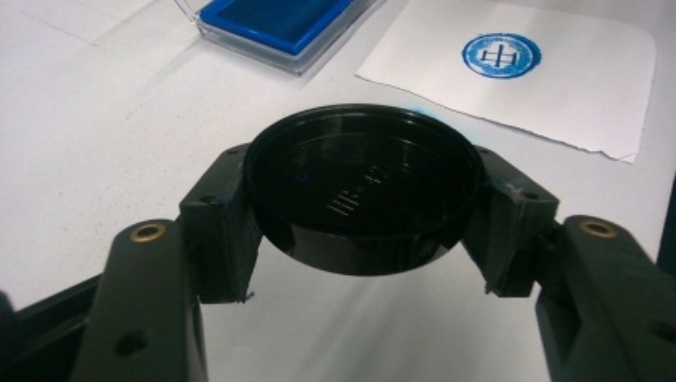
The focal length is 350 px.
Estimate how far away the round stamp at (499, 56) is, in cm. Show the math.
Actual span ≈ 4.4 cm
Opposite edges: (463, 56), (541, 56)
Span in the image = 541 − 463 = 78 px
Depth = focal length × actual span / span in the image = 350 × 4.4 / 78 = 19.7 cm
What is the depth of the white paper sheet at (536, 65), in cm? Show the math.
Actual span ≈ 14.6 cm
Opposite edges: (394, 22), (647, 100)
Span in the image = √((647 − 394)² + (100 − 22)²) = 265 px
Depth = focal length × actual span / span in the image = 350 × 14.6 / 265 = 19.3 cm
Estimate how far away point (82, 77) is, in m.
0.230
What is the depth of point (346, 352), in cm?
12.7
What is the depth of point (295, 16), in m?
0.217
